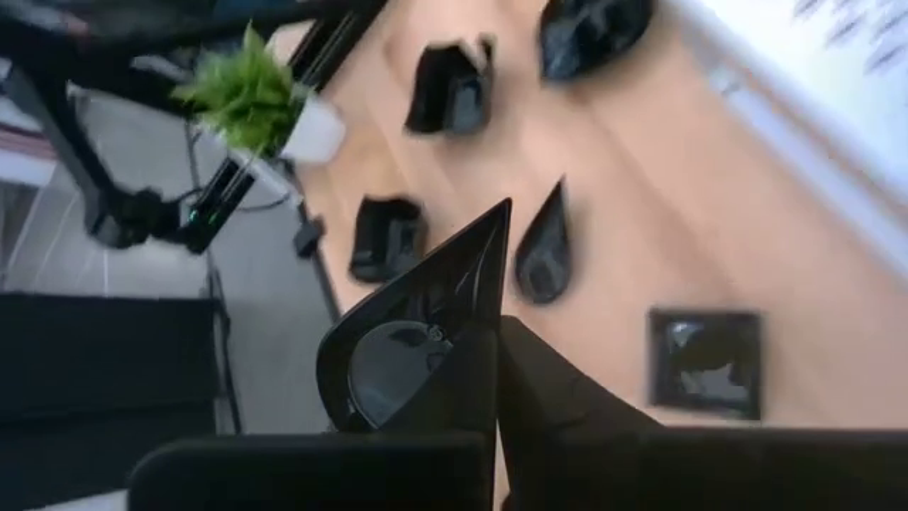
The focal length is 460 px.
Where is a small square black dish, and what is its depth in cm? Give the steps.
Pixel: (704, 341)
Opposite edges: (705, 311), (705, 410)
Size in the image = 410 - 311 = 99 px
Physical size ~ 5.8 cm
Distance from the camera = focal length * physical size / size in the image = 460 * 5.8 / 99 = 26.9 cm
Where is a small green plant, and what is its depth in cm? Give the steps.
Pixel: (244, 92)
Opposite edges: (207, 56), (287, 136)
Size in the image = sqrt((287 - 207)**2 + (136 - 56)**2) = 113 px
Physical size ~ 11.1 cm
Distance from the camera = focal length * physical size / size in the image = 460 * 11.1 / 113 = 45.2 cm
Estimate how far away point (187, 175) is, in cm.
287.1
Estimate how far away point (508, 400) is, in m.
0.09
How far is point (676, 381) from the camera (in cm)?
27.8
